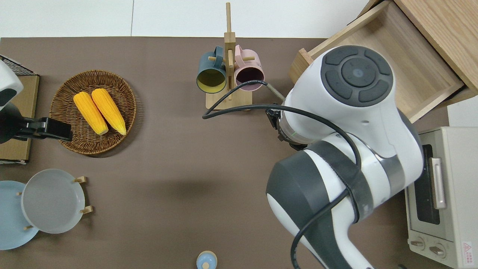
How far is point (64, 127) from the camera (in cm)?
47.8
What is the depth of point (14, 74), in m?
0.362
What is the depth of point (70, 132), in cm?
51.4
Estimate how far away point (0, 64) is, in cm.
35.6
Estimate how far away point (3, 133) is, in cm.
39.3
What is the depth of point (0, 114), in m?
0.379
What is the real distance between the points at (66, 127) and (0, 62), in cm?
14.8
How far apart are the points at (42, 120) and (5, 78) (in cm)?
9.8
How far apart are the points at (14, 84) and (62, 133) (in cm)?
13.2
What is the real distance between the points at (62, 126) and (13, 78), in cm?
13.9
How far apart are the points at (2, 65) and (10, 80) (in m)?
0.028
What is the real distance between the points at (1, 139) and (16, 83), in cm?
10.7
